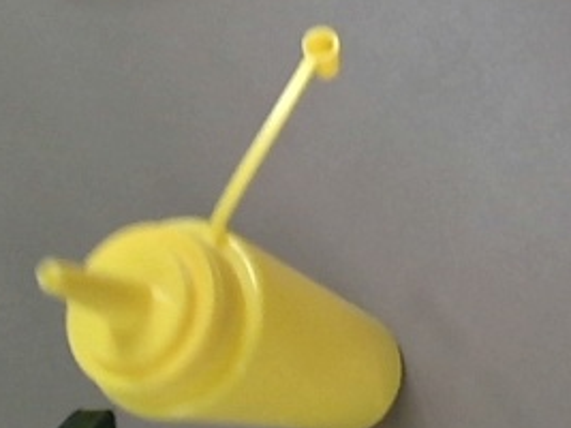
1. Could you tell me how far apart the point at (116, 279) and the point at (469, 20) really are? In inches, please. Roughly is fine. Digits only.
9
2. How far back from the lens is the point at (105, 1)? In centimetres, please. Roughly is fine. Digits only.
43
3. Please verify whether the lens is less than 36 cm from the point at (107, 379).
yes
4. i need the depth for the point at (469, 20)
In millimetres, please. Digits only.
351
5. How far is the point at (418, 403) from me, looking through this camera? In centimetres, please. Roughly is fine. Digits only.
31
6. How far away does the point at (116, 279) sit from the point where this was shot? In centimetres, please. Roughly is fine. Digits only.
19
